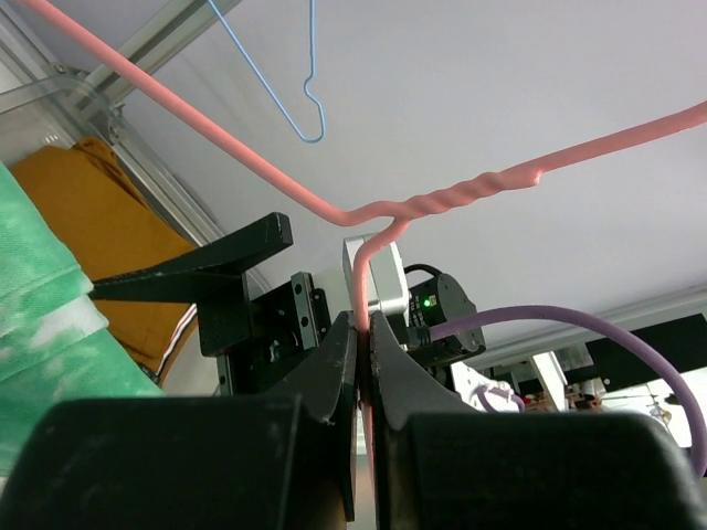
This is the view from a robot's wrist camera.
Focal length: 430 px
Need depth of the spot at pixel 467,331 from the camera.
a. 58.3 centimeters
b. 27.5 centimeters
b
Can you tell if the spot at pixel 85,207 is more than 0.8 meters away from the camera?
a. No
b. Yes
a
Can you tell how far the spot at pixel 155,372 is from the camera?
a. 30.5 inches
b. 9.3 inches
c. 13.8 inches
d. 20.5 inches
d
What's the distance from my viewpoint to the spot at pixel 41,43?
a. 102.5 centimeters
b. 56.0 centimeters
b
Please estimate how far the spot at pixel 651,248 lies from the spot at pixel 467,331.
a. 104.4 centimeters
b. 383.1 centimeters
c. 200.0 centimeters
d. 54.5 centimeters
d
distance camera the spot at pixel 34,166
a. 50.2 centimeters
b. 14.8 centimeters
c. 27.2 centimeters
a
